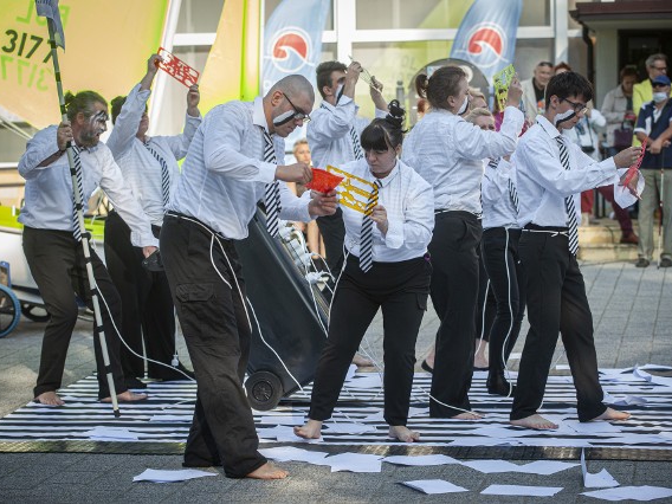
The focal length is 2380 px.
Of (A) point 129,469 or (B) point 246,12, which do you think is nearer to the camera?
(A) point 129,469

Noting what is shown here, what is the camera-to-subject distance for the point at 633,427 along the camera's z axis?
13459 mm

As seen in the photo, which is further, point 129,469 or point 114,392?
point 114,392

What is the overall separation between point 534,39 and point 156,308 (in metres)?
17.7

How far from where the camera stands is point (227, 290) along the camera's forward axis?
1188cm

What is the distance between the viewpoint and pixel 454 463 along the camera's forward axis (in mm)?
12009

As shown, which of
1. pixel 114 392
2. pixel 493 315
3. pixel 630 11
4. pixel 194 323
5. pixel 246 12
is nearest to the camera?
pixel 194 323

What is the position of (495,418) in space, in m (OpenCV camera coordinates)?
(0.95, 0.99, 14.12)

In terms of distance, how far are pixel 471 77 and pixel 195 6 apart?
6320 millimetres

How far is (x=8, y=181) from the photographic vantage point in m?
33.3

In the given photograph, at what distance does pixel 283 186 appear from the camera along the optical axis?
12520 mm

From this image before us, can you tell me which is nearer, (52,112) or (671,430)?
(671,430)

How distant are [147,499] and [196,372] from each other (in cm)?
98

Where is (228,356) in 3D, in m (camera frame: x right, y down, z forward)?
(-0.53, 0.52, 11.72)

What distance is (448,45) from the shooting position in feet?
111

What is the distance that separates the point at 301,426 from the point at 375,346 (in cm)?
577

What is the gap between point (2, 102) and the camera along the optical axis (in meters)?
20.1

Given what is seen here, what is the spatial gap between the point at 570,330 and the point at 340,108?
3611 mm

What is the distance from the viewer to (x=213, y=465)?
39.5 ft

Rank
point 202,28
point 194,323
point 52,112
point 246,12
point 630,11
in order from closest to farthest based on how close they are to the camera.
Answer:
1. point 194,323
2. point 52,112
3. point 246,12
4. point 630,11
5. point 202,28

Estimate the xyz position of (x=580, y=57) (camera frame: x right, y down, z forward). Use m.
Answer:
(3.47, -2.77, 33.76)

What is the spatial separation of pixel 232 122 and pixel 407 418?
254cm

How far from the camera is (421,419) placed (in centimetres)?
1408
